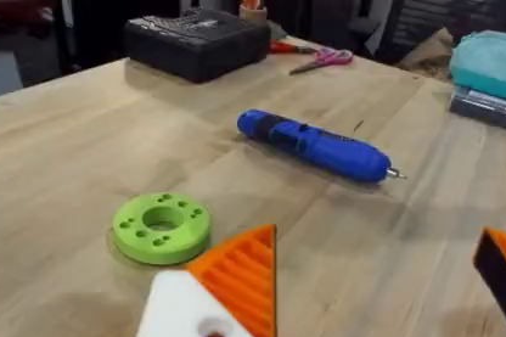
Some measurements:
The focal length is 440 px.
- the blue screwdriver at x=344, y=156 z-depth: 53 cm
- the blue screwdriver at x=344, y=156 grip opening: 4 cm
